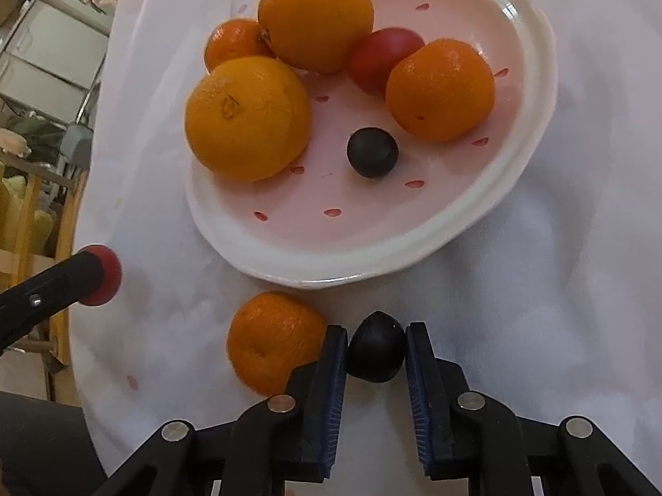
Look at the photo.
Which has the shorter real-world length, the small orange located at 443,88 or the dark round fruit located at 372,151?
the dark round fruit

If the plate located at 318,224 had to go to where the dark round fruit located at 372,151 is, what would the move be in the camera's left/right, up/down and forward/back directions?
right by 2.5 centimetres, up by 2.9 centimetres, back by 1.6 centimetres

In the image, is the plate located at 318,224 down or up with respect to the small orange located at 443,88?
down

Where is the plate located at 318,224 relative to the small orange located at 443,88 in the image, left or right?
left

